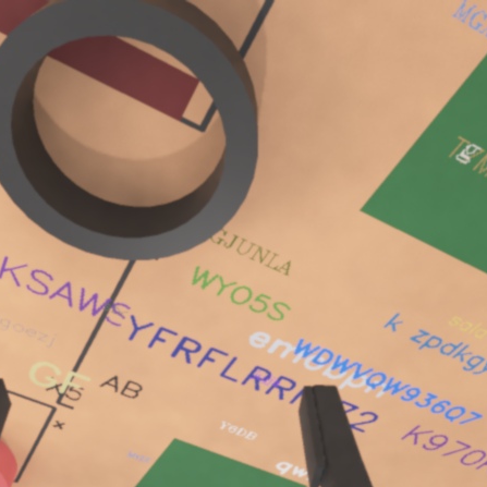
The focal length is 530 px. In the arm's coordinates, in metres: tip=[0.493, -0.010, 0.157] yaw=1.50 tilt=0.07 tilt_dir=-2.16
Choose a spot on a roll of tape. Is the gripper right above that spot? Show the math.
Roll of tape: pixel (72, 202)
Spot straight below the gripper: (192, 183)
Error right in the picture ≈ -0.048 m
Error up in the picture ≈ -0.004 m
Picture right, in the arm's axes = (cos(yaw), sin(yaw)) = (cos(1.50), sin(1.50)) = (0.071, 0.997)
Picture up, in the arm's axes = (-sin(yaw), cos(yaw)) = (-0.997, 0.071)
Move = error right × picture right + error up × picture up = -0.048 × (0.071, 0.997) + (-0.004) × (-0.997, 0.071) = (0.001, -0.048) m
Target = tip + move = (0.493, -0.010) + (0.001, -0.048) = (0.494, -0.058) m
Distance to move = √(0.001² + (-0.048)²) = 0.048 m
Lined up (within 0.02 m)? 0.048 ≥ 0.02, so no
